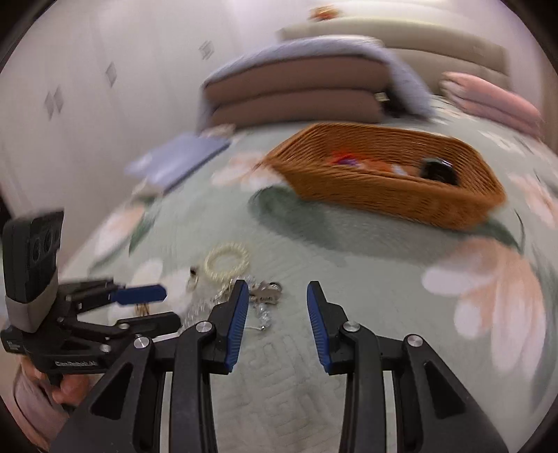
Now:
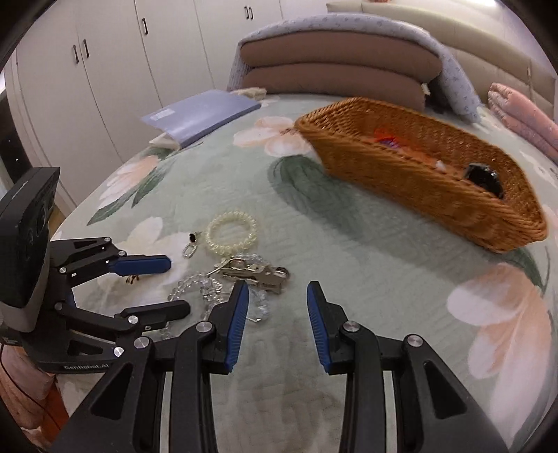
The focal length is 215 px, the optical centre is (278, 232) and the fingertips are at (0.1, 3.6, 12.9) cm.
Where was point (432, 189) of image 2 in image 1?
[391, 192]
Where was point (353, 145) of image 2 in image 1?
[316, 170]
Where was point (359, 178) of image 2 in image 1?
[327, 196]
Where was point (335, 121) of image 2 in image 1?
[299, 149]
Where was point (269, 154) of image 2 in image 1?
[246, 189]
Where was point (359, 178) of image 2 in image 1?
[327, 197]
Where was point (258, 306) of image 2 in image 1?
[260, 317]
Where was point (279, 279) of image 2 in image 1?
[273, 292]
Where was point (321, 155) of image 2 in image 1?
[292, 183]
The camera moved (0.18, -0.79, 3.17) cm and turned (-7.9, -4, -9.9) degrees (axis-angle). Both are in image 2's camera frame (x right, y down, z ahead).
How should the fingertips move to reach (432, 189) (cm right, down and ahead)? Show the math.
Same point in image 1: (391, 192)
Lens distortion: too large to triangulate
Depth by eye: about 14.2 cm
Right of the camera: about 12.9 cm
Down from the camera: about -3.6 cm
Offset = (right, down, depth) - fingertips = (12.9, -3.6, 14.2) - (0.1, 3.6, 12.9) = (12.8, -7.2, 1.3) cm
If I closed now, would that point be between the fingertips? no
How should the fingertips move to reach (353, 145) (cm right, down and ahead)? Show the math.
Same point in image 1: (316, 170)
Lens distortion: too large to triangulate
Depth by eye: about 16.4 cm
Right of the camera: about 6.4 cm
Down from the camera: about -7.4 cm
Offset = (right, down, depth) - fingertips = (6.4, -7.4, 16.4) - (0.1, 3.6, 12.9) = (6.3, -11.0, 3.5) cm
If I closed now, would that point be between the fingertips? no
